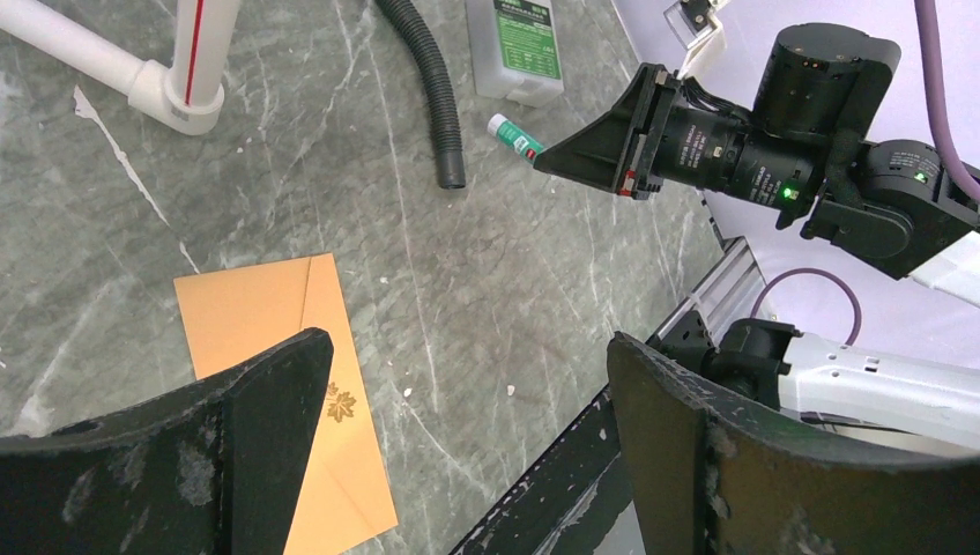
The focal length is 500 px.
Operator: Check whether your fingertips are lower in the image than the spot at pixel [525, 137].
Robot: Yes.
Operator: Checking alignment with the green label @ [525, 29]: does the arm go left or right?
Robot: Right, as far as I can tell.
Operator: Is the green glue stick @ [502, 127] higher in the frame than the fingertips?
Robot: Yes.
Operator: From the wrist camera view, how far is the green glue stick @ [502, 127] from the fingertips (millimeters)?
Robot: 382mm from the fingertips.
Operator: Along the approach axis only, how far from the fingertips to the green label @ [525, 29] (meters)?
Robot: Something like 0.426m.
